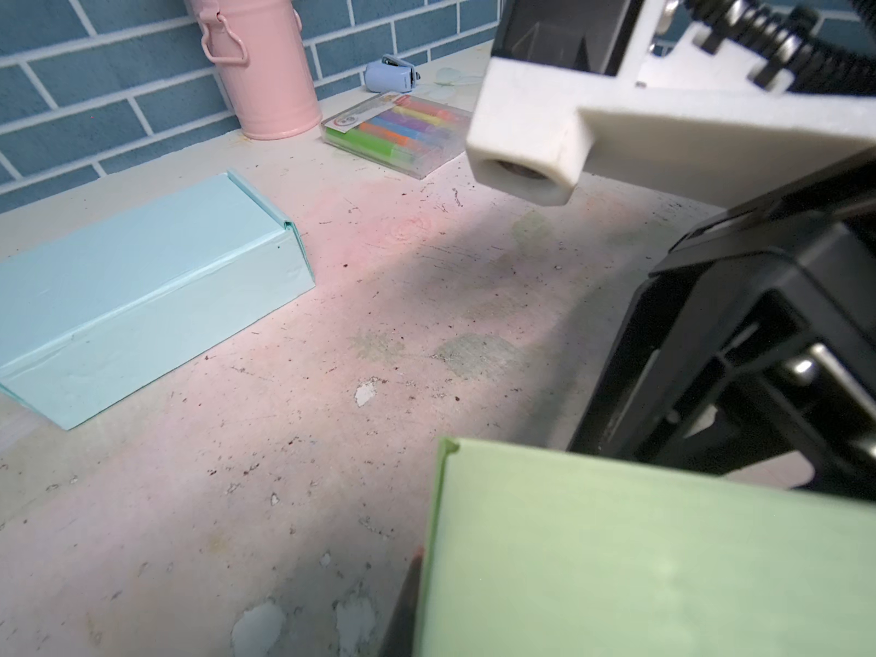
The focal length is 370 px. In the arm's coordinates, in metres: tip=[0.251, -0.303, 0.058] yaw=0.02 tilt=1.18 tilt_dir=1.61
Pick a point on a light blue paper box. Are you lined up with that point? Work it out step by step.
Light blue paper box: pixel (99, 309)
Going straight down, the gripper lands at: (437, 572)
Gap right in the picture ≈ -0.170 m
Gap up in the picture ≈ 0.117 m
Picture right, in the arm's axes = (cos(yaw), sin(yaw)) = (cos(0.02), sin(0.02)) = (1.000, 0.020)
Picture up, in the arm's axes = (-sin(yaw), cos(yaw)) = (-0.020, 1.000)
Move = gap right × picture right + gap up × picture up = -0.170 × (1.000, 0.020) + 0.117 × (-0.020, 1.000) = (-0.172, 0.114) m
Target = tip + move = (0.251, -0.303) + (-0.172, 0.114) = (0.079, -0.189) m
Length of the move = √((-0.172)² + 0.114²) = 0.206 m
Lined up (within 0.02 m)? 0.206 ≥ 0.02, so no
